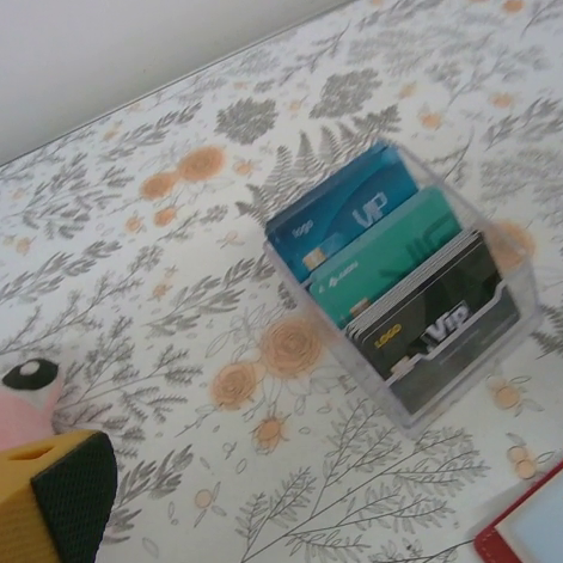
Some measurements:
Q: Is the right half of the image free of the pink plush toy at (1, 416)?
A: Yes
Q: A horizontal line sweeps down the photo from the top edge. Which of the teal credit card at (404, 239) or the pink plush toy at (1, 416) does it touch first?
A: The teal credit card
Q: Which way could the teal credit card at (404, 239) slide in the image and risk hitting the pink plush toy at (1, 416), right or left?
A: Left
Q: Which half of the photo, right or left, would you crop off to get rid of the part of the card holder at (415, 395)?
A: Right
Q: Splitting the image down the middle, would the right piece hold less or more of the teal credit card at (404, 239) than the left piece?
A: More
